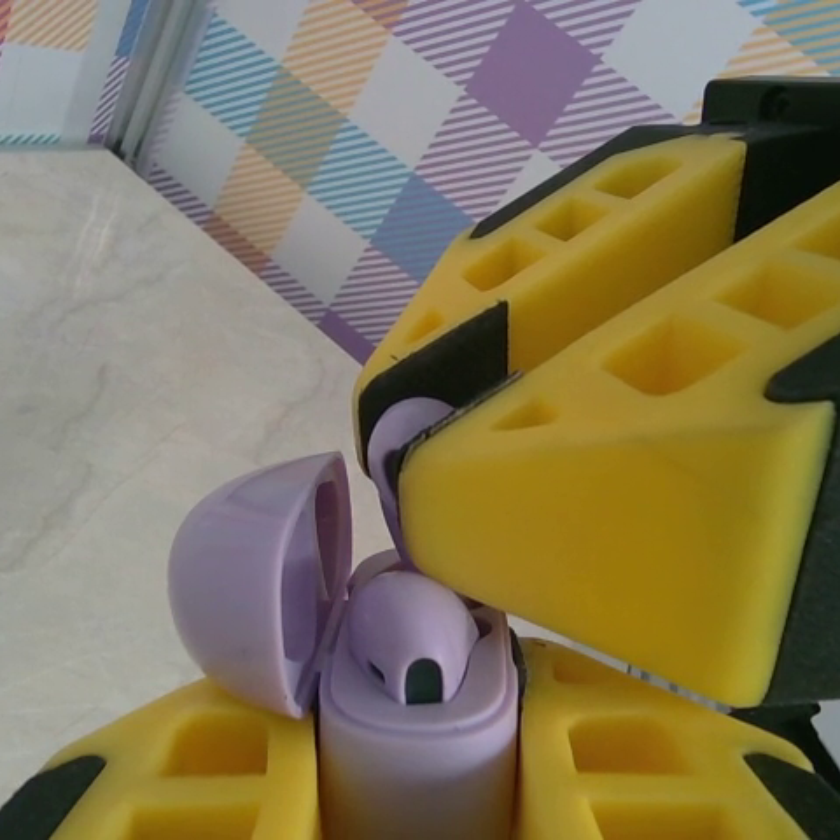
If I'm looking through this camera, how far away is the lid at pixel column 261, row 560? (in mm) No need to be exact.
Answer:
63
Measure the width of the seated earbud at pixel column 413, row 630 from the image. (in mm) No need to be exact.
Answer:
13
